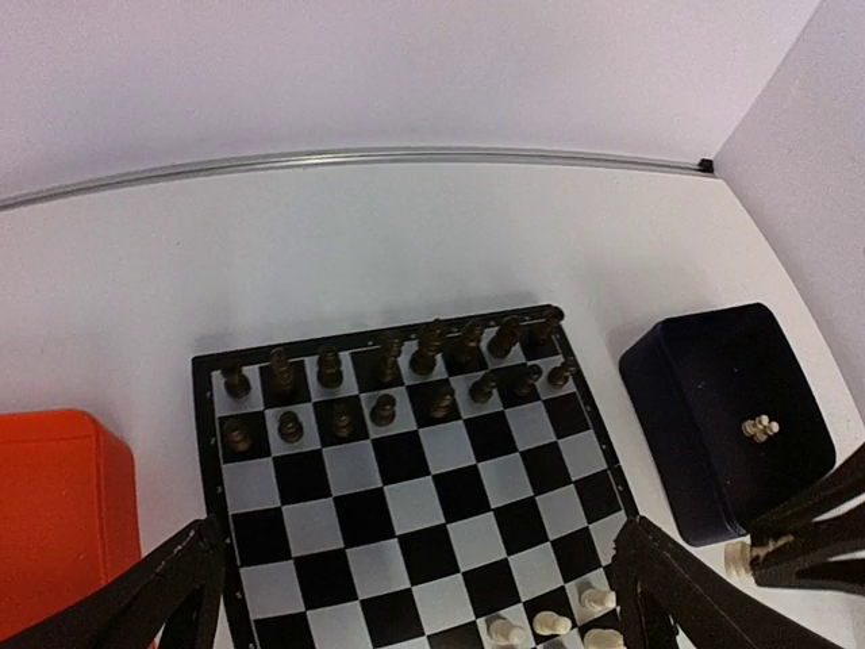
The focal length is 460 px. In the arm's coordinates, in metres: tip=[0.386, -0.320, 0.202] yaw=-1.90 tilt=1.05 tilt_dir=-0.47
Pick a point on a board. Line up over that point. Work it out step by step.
Board: at (407, 533)
Where the gripper would land: (348, 574)
Gap right in the picture: about 0.034 m
Gap up in the picture: about 0.027 m
Picture right, in the arm's axes = (cos(yaw), sin(yaw)) = (cos(-1.90), sin(-1.90)) = (-0.323, -0.946)
Picture up, in the arm's axes = (-sin(yaw), cos(yaw)) = (0.946, -0.323)
Move = gap right * picture right + gap up * picture up = 0.034 * (-0.323, -0.946) + 0.027 * (0.946, -0.323) = (0.015, -0.041) m
New position = tip + move = (0.386, -0.320) + (0.015, -0.041) = (0.401, -0.361) m
Distance to move = sqrt(0.015^2 + (-0.041)^2) = 0.044 m
Lined up already (within 0.02 m)? 0.044 >= 0.02, so no
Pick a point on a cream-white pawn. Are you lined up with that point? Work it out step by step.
Cream-white pawn: at (548, 622)
Where the gripper would land: (348, 574)
Gap right in the picture: about 0.121 m
Gap up in the picture: about -0.033 m
Picture right, in the arm's axes = (cos(yaw), sin(yaw)) = (cos(-1.90), sin(-1.90)) = (-0.323, -0.946)
Picture up, in the arm's axes = (-sin(yaw), cos(yaw)) = (0.946, -0.323)
Move = gap right * picture right + gap up * picture up = 0.121 * (-0.323, -0.946) + (-0.033) * (0.946, -0.323) = (-0.070, -0.104) m
New position = tip + move = (0.386, -0.320) + (-0.070, -0.104) = (0.316, -0.424) m
Distance to move = sqrt((-0.070)^2 + (-0.104)^2) = 0.125 m
Lined up (within 0.02 m)? 0.125 >= 0.02, so no
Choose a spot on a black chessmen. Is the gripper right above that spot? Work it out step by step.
Black chessmen: at (235, 381)
Where the gripper would land: (348, 574)
Gap right in the picture: about -0.079 m
Gap up in the picture: about 0.108 m
Picture right, in the arm's axes = (cos(yaw), sin(yaw)) = (cos(-1.90), sin(-1.90)) = (-0.323, -0.946)
Picture up, in the arm's axes = (-sin(yaw), cos(yaw)) = (0.946, -0.323)
Move = gap right * picture right + gap up * picture up = -0.079 * (-0.323, -0.946) + 0.108 * (0.946, -0.323) = (0.128, 0.040) m
New position = tip + move = (0.386, -0.320) + (0.128, 0.040) = (0.514, -0.280) m
Distance to move = sqrt(0.128^2 + 0.040^2) = 0.134 m
Lined up (within 0.02 m)? 0.134 >= 0.02, so no
